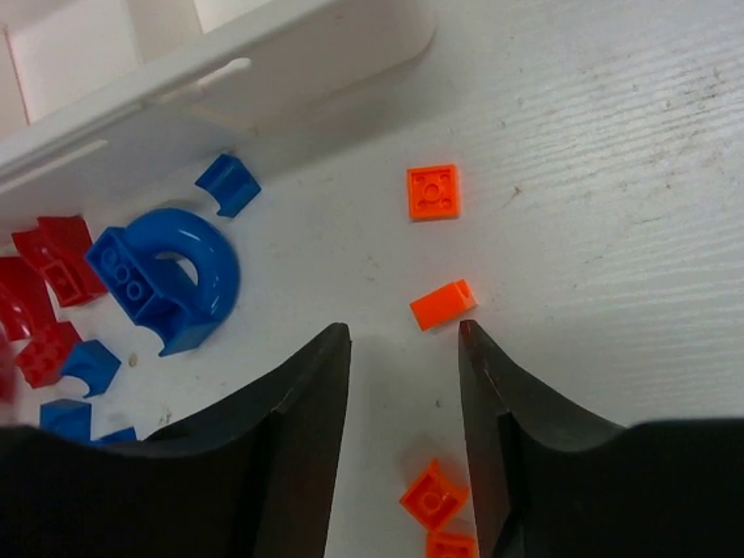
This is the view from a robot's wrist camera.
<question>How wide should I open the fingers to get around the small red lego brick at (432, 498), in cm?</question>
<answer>1.5cm</answer>
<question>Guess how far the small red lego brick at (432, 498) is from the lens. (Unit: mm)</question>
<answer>165mm</answer>
